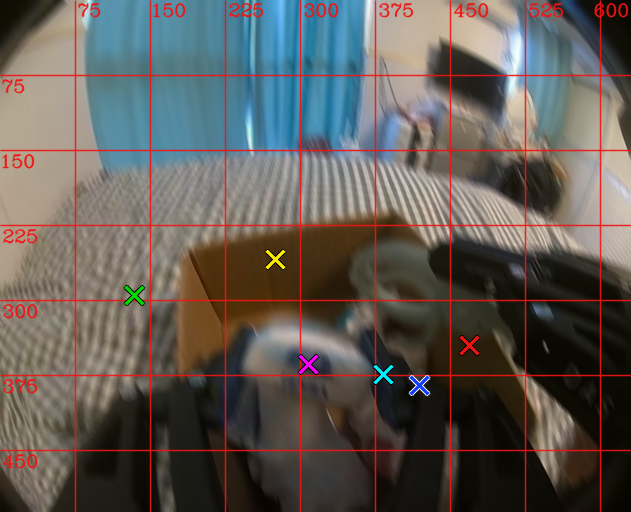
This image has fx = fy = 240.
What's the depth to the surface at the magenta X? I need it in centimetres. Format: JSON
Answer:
{"answer_cm": 8.8}
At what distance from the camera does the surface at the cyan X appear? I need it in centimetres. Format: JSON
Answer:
{"answer_cm": 7.9}
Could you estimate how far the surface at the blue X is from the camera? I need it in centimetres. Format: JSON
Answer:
{"answer_cm": 6.9}
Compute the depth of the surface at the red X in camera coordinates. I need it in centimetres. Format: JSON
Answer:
{"answer_cm": 13.7}
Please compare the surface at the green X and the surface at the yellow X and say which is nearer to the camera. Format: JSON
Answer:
{"answer": "surface at the yellow X"}
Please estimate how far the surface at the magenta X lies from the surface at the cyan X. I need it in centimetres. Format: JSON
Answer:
{"answer_cm": 2.9}
